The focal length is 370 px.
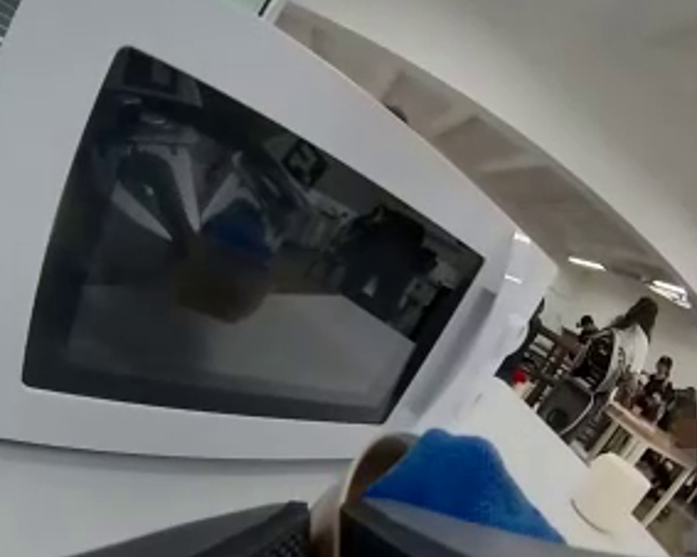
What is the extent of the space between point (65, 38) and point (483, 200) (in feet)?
0.803

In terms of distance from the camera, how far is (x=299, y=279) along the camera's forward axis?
202 mm

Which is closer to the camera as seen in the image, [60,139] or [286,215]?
[60,139]

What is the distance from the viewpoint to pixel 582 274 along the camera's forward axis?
13.120 feet

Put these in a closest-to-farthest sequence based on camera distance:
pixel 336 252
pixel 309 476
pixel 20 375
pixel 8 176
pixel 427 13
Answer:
pixel 8 176, pixel 20 375, pixel 336 252, pixel 309 476, pixel 427 13

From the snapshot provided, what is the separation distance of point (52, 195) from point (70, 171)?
0.012 meters

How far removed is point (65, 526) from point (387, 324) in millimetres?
221

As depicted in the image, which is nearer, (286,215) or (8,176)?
(8,176)

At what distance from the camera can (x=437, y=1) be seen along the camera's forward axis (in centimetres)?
205.6

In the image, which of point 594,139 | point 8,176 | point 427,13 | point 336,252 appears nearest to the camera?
point 8,176

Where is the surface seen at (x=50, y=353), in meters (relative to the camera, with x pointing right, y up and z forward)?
(-0.136, -0.032, 0.136)

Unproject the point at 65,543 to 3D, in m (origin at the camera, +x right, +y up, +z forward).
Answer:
(-0.119, -0.112, 0.108)

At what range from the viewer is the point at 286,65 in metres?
0.149

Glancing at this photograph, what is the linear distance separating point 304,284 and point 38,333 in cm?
13.6

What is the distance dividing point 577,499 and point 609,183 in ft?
9.311

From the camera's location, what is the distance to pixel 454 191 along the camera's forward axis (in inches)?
9.19

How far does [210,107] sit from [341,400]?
206mm

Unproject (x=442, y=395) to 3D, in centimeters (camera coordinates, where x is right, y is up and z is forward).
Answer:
(7.8, -9.4, 29.3)

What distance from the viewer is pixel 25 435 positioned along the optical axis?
135 mm

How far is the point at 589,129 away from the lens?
7.860 feet

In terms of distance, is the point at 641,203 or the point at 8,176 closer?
the point at 8,176

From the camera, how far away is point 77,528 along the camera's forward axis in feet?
0.386

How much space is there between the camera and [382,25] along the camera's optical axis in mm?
2074
